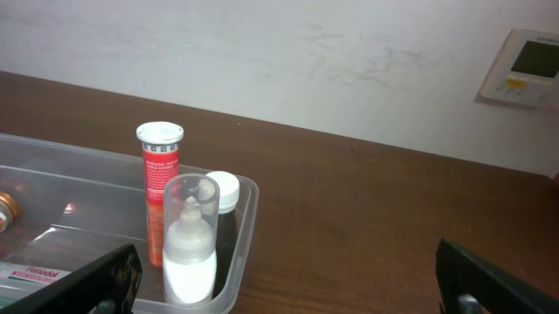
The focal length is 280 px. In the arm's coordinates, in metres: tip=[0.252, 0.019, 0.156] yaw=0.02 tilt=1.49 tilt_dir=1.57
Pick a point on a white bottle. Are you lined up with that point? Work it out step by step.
White bottle: at (189, 249)
Spot straight below the gripper: below the picture
Offset right in the picture ~ -0.041 m
Offset up in the picture ~ 0.047 m
Picture right, in the arm's axes = (cos(yaw), sin(yaw)) = (cos(0.02), sin(0.02)) = (1.000, 0.020)
Picture up, in the arm's axes = (-sin(yaw), cos(yaw)) = (-0.020, 1.000)
Move = offset right * picture right + offset up * picture up = -0.041 * (1.000, 0.020) + 0.047 * (-0.020, 1.000) = (-0.042, 0.046) m
Goal = tip + move = (0.252, 0.019) + (-0.042, 0.046) = (0.210, 0.065) m
Length of the move = sqrt((-0.042)**2 + 0.046**2) = 0.062 m
Lined up (within 0.02 m)? 0.062 >= 0.02, so no
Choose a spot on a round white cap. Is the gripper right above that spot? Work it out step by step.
Round white cap: at (155, 133)
Spot straight below the gripper: below the picture
Offset right in the picture ~ -0.088 m
Offset up in the picture ~ 0.129 m
Picture right, in the arm's axes = (cos(yaw), sin(yaw)) = (cos(0.02), sin(0.02)) = (1.000, 0.020)
Picture up, in the arm's axes = (-sin(yaw), cos(yaw)) = (-0.020, 1.000)
Move = offset right * picture right + offset up * picture up = -0.088 * (1.000, 0.020) + 0.129 * (-0.020, 1.000) = (-0.091, 0.127) m
Goal = tip + move = (0.252, 0.019) + (-0.091, 0.127) = (0.161, 0.146) m
Length of the move = sqrt((-0.091)**2 + 0.127**2) = 0.156 m
Lined up (within 0.02 m)? 0.156 >= 0.02, so no
